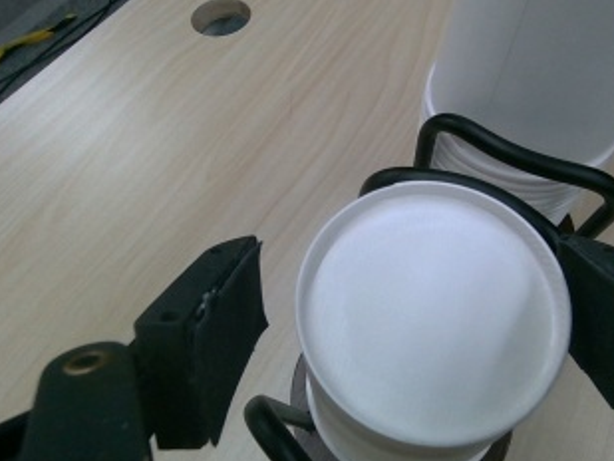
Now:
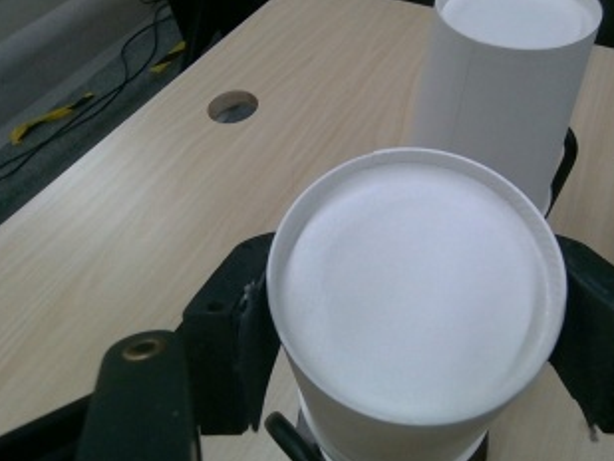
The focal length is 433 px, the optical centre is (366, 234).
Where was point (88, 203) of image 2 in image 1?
[50, 124]
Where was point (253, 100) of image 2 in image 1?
[245, 10]
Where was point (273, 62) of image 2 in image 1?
out of view
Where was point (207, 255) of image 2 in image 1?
[190, 188]
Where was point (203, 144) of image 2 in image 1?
[186, 59]
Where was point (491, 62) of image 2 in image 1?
out of view
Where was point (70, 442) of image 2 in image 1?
on the gripper
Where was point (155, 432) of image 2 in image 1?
on the gripper
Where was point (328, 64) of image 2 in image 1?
out of view
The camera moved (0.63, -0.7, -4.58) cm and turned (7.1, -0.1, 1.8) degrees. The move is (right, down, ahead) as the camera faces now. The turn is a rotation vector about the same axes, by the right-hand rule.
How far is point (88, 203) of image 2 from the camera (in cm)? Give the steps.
Match in image 1: (50, 124)
Lens distortion: small
With the camera's turn undone = (50, 124) rotated by (-7.1, 0.1, -1.8) degrees = (56, 189)
Disparity in x = 56 - 88 = -32 px
Pixels from centre = 56 - 366 = -310 px
Depth = (focal length * move right - pixels from centre * move ahead) / disparity = (433 * 0.63 - (-310) * (-4.58)) / (-32) = (272.79 - 1419.8) / (-32) = -1147.01 / (-32) = 35.8 cm
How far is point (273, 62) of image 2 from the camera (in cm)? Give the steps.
Match in image 1: out of view, so can't triangulate
Depth by eye ≈ 46.1 cm
